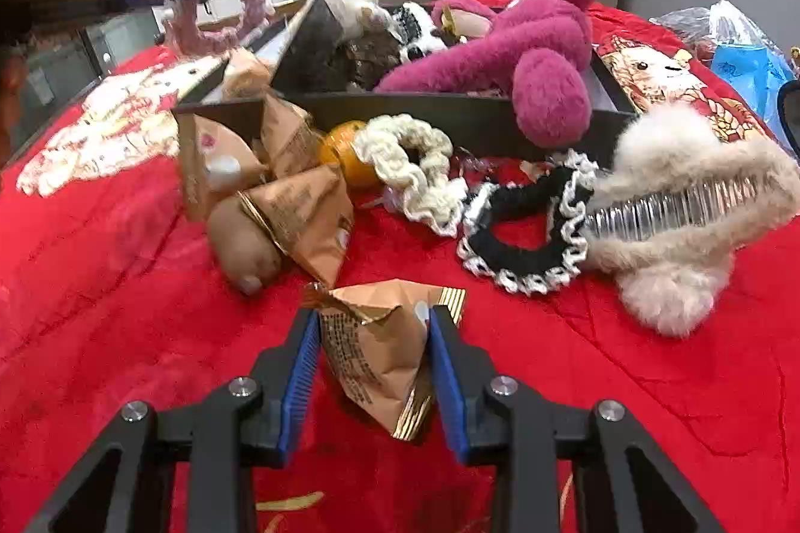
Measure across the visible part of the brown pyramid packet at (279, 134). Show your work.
Real size ≈ 2.9 cm
Opposite edges: (261, 141), (310, 125)
Size in pixels = √((310 - 261)² + (141 - 125)²) = 52 px
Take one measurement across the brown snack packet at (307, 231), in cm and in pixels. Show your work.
Real size ≈ 3.6 cm
Opposite edges: (274, 242), (352, 217)
Size in pixels = √((352 - 274)² + (242 - 217)²) = 82 px
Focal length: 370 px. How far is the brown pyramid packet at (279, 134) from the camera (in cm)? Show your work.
Depth = focal length · real size / size in pixels = 370 · 2.9 / 52 = 20.6 cm
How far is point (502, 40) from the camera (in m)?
0.177
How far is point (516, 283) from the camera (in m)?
0.143
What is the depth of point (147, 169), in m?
0.254
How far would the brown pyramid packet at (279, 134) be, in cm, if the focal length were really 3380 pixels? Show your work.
Depth = focal length · real size / size in pixels = 3380 · 2.9 / 52 = 188.5 cm
